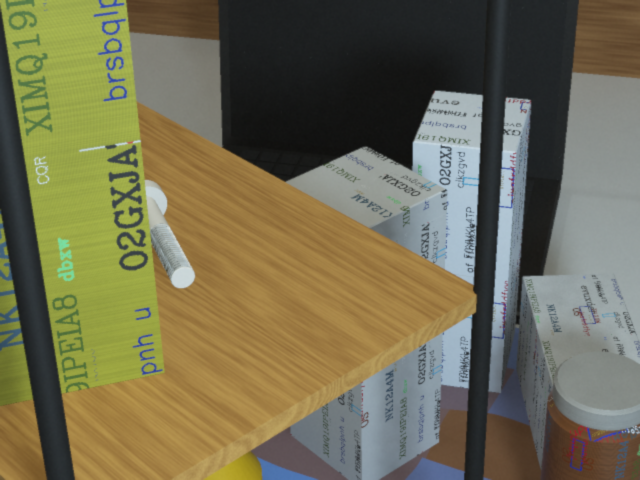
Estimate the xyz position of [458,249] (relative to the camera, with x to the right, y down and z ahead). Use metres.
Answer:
(0.092, 0.006, 0.918)

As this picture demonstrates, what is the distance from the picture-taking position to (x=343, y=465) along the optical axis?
0.901 m

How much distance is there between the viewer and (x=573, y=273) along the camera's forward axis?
1.099 metres

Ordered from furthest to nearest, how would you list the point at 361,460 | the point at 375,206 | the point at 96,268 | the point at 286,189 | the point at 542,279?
the point at 542,279 > the point at 361,460 > the point at 375,206 > the point at 286,189 > the point at 96,268

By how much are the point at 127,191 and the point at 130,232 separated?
0.019 meters

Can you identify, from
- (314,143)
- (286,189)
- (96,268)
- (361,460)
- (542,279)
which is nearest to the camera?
(96,268)

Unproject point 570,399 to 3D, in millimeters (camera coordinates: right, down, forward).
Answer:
(142, 91, 785)

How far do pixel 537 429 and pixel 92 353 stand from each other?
16.28 inches

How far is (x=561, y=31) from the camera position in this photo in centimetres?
113.9

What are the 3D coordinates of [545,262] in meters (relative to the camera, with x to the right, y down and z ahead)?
(0.180, 0.018, 1.105)

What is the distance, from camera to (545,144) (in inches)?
46.71

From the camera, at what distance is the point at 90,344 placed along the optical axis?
58.4 cm

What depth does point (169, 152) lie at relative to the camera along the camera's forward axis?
0.770m

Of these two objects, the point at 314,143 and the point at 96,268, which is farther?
the point at 314,143

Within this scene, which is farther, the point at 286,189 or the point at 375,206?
the point at 375,206

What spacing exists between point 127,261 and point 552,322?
41.3 cm

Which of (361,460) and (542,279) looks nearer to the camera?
(361,460)

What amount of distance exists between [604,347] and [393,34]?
15.73 inches

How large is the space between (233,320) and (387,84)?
0.596 meters

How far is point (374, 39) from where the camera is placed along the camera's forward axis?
118.3cm

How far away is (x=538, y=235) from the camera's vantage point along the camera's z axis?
3.690ft

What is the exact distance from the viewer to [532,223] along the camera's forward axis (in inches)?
44.89

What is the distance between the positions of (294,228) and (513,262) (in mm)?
286
